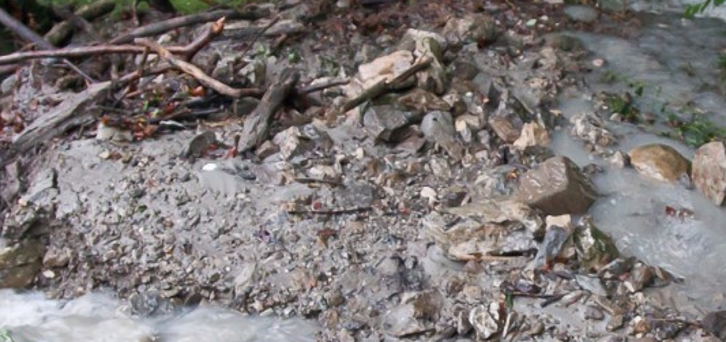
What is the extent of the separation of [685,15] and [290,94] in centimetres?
231

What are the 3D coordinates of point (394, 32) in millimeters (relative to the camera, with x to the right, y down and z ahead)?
(190, -811, 6181)

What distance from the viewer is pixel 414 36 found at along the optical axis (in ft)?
18.9

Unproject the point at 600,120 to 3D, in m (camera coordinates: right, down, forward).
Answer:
(1.20, -0.26, 5.25)

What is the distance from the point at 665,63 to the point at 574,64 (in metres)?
0.58

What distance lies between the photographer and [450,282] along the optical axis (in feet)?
15.0

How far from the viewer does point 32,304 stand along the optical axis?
5195mm

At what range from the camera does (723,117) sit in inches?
209

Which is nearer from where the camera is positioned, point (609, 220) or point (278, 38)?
point (609, 220)

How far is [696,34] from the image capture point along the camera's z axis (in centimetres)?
628

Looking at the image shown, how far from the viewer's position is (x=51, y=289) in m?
5.25

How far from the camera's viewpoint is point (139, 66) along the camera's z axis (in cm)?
609

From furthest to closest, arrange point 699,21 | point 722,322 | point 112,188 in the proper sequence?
point 699,21 > point 112,188 > point 722,322

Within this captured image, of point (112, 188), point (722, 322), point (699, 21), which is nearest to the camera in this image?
point (722, 322)

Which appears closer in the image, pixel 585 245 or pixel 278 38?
pixel 585 245

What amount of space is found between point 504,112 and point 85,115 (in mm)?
2281

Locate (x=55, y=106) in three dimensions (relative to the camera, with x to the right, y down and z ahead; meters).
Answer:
(-1.68, -0.35, 6.15)

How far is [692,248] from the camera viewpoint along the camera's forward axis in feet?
14.9

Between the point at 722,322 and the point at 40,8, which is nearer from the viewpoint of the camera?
the point at 722,322

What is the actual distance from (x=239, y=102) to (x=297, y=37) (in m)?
0.71

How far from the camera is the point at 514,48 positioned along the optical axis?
19.4 feet

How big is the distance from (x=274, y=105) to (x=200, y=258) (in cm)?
94

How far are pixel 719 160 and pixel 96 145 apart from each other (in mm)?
3193
